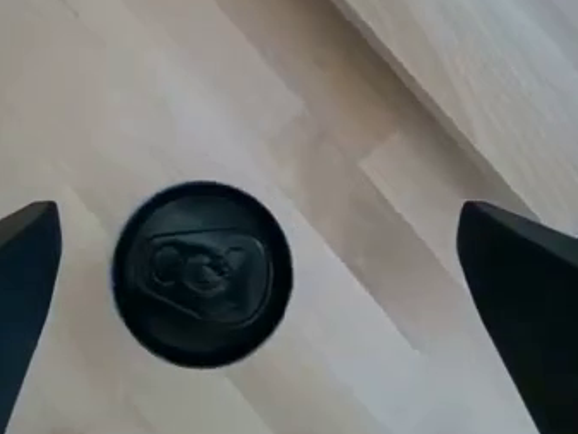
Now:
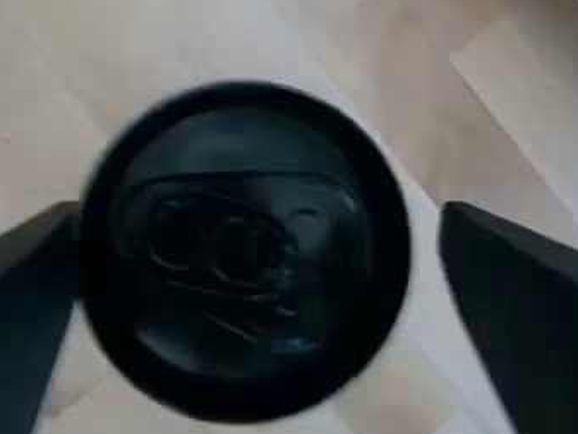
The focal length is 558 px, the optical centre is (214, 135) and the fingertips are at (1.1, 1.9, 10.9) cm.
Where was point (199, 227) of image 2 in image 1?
[178, 260]
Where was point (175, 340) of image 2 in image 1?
[166, 329]
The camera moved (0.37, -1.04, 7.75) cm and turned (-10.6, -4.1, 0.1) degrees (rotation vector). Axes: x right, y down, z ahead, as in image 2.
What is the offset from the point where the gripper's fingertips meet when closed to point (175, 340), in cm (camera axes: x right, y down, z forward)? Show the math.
Match in image 1: (166, 329)
Lens distortion: small
With the camera's turn undone = (166, 329) rotated by (10.6, 4.1, -0.1) degrees = (208, 219)
Disparity in y = 219 - 340 = -121 px
Pixels from centre = 219 - 135 = 84 px
Depth = (focal length · move down - pixels from centre · move ahead) / disparity = (558 · (-1.04) - 84 · 7.75) / (-121) = (-580.32 - 651) / (-121) = -1231.32 / (-121) = 10.2 cm
Right of the camera = (x - centre x) · depth / focal length = (175 - 214) · 10.2 / 558 = -0.7 cm
Down from the camera = (y - centre y) · depth / focal length = (340 - 135) · 10.2 / 558 = 3.7 cm
From the fingertips = (right, down, depth) - fingertips = (-0.7, 3.7, 10.2) - (1.1, 1.9, 10.9) = (-1.8, 1.8, -0.7) cm
Between the fingers? maybe
